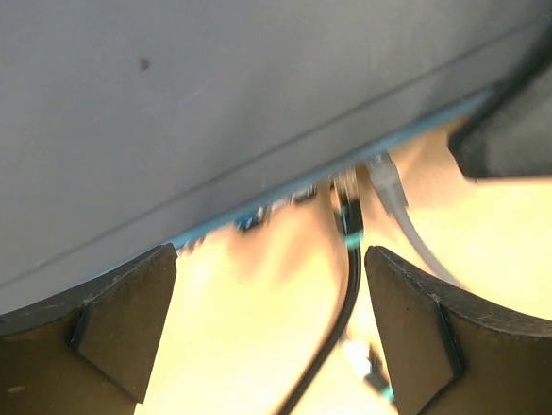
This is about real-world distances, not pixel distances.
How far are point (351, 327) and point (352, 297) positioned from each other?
2.3 centimetres

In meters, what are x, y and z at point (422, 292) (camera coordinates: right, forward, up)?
(0.037, 0.093, -0.022)

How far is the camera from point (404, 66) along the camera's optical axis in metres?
0.151

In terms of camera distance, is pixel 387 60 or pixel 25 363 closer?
pixel 25 363

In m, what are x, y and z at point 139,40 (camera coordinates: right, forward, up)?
(-0.060, 0.162, 0.073)

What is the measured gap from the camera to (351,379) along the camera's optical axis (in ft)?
0.726

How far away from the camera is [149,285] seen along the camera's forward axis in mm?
125

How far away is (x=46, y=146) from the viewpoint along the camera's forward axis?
17.6 cm

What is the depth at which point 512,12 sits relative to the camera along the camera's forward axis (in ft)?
0.468

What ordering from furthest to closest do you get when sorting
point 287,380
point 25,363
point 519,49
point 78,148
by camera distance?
point 287,380
point 78,148
point 519,49
point 25,363

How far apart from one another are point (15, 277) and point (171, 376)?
10.9cm

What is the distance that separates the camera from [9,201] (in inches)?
7.21

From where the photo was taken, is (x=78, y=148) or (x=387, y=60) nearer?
(x=387, y=60)

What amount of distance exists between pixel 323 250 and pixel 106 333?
13.5cm

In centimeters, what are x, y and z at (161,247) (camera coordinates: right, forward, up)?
(-4.4, 14.4, -1.5)

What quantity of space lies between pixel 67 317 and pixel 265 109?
0.366ft

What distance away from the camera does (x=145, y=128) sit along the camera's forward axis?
0.552ft

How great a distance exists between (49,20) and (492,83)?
0.192 metres

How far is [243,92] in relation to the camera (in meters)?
0.160

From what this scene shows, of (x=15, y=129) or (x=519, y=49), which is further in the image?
(x=15, y=129)

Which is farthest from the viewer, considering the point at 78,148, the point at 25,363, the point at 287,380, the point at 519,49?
the point at 287,380

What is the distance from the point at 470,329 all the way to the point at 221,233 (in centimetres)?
16.4

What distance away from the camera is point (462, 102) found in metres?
0.150
